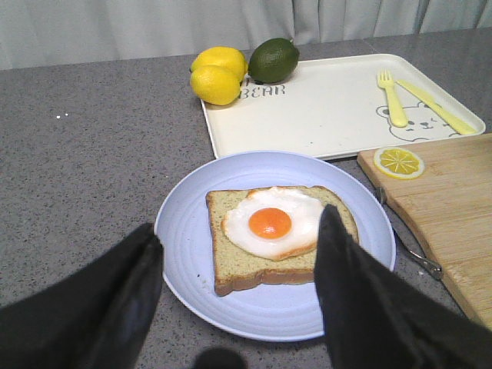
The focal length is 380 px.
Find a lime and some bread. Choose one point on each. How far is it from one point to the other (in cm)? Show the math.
Lime: at (274, 59), depth ≈ 59.2 cm
Bread: at (240, 270), depth ≈ 32.7 cm
Offset across the image ≈ 26.3 cm
Depth offset = 59.2 − 32.7 = 26.5 cm
Total distance = √(offset across the image² + depth offset²) = √(26.3² + 26.5²) = 37.3 cm
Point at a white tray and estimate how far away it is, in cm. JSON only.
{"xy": [327, 113], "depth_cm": 56.2}
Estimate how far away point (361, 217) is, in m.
0.39
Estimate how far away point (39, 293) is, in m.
0.07
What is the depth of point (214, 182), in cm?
42.4
